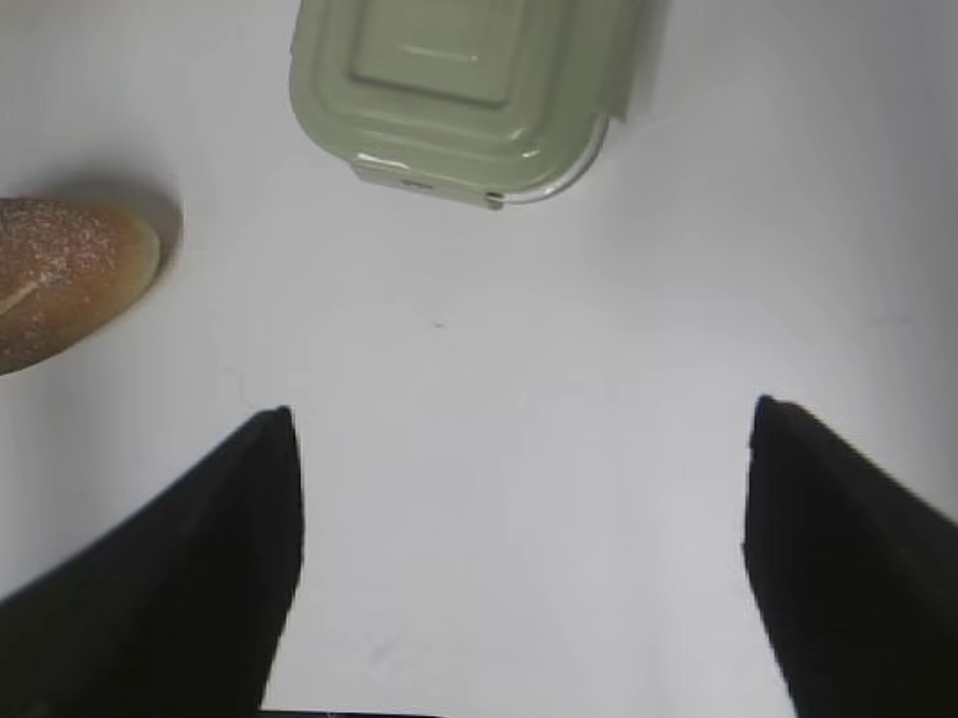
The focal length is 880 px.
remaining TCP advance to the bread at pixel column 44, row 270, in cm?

19

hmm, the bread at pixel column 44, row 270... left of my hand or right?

left

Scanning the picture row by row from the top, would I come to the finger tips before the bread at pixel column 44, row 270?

no

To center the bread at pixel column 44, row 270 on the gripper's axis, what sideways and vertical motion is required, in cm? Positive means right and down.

[-16, 5]

